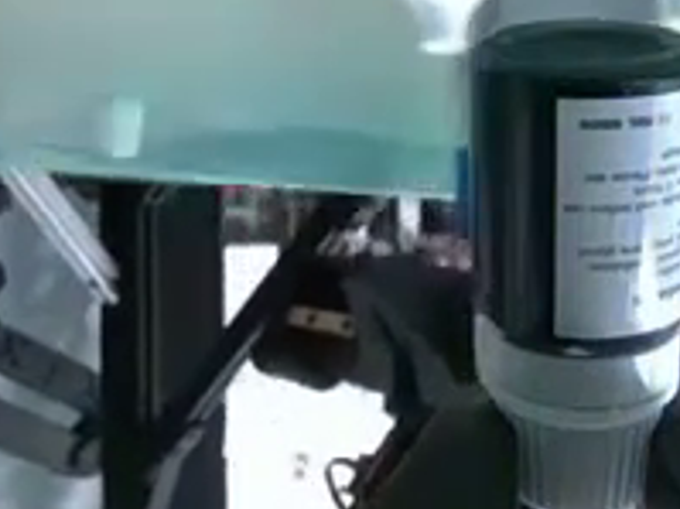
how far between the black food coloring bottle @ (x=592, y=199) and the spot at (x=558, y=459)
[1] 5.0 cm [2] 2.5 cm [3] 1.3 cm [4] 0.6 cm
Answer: 2
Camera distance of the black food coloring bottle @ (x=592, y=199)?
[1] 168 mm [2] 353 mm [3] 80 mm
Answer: 3
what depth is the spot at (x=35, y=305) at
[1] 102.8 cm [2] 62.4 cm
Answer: 1
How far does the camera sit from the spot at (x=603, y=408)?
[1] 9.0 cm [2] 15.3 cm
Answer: 1
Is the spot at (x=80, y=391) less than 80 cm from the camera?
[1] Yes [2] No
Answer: 2
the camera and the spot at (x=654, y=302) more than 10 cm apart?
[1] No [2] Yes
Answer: 1
